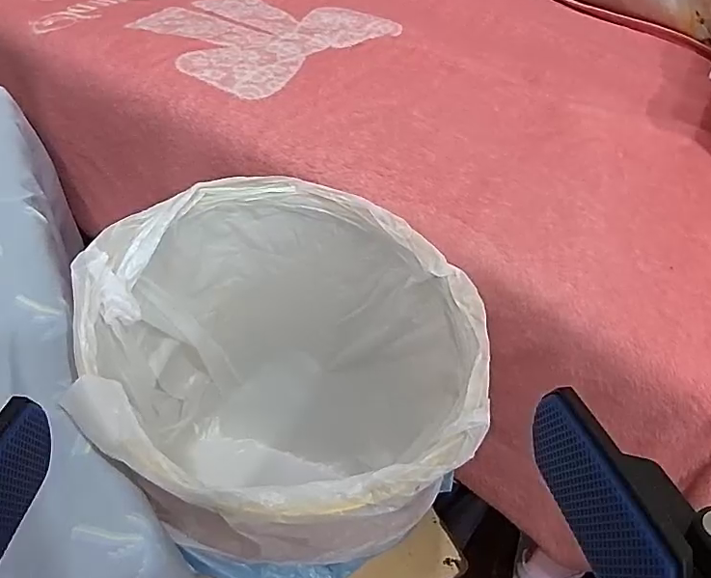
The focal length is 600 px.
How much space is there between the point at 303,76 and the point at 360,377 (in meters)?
0.273

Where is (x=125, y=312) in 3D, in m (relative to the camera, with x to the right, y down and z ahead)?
(-0.137, 0.015, 0.340)

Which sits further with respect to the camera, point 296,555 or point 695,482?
point 695,482

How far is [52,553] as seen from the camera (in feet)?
0.767

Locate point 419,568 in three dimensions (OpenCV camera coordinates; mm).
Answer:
(62, 255, 502)

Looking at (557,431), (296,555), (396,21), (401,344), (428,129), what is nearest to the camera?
(557,431)

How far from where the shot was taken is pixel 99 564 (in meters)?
0.237

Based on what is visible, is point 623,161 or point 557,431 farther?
point 623,161

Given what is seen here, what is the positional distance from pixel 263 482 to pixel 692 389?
1.178 ft

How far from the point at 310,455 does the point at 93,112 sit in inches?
15.24

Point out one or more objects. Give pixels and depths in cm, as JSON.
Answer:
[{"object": "bin", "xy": [281, 344], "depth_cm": 52.0}, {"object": "pink blanket", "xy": [484, 130], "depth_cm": 49.9}]

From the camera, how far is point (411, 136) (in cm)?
47.3

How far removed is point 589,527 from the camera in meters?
0.092

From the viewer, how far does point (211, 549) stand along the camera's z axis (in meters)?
0.284

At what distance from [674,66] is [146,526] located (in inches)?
32.41

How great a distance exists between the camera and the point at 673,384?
346mm

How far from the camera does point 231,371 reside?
1.747 feet

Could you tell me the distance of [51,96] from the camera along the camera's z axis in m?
0.547
